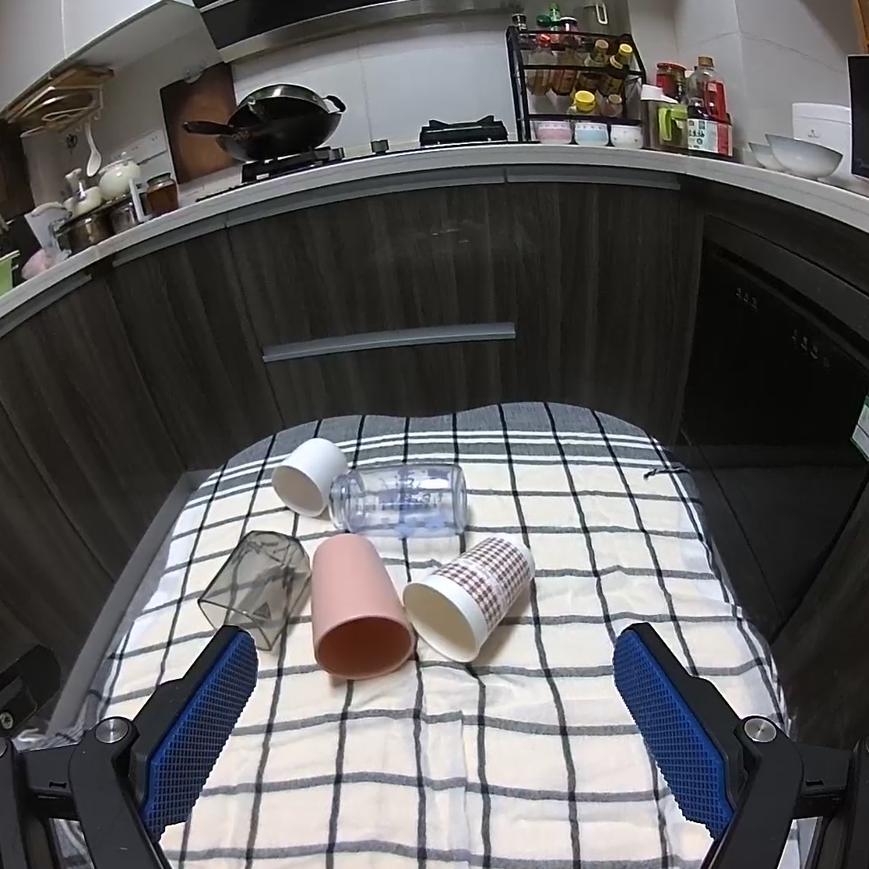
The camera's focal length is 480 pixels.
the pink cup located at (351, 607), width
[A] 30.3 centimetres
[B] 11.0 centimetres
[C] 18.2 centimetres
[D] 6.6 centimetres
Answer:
[D] 6.6 centimetres
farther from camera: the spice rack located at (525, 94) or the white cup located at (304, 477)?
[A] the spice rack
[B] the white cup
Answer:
[A] the spice rack
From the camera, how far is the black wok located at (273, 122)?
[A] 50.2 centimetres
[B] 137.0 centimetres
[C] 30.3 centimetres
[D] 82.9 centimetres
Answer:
[D] 82.9 centimetres
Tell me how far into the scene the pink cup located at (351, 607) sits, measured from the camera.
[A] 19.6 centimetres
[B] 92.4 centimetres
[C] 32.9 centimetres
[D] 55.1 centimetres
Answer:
[C] 32.9 centimetres
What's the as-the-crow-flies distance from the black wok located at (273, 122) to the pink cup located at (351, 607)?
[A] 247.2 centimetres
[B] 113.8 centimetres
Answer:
[B] 113.8 centimetres
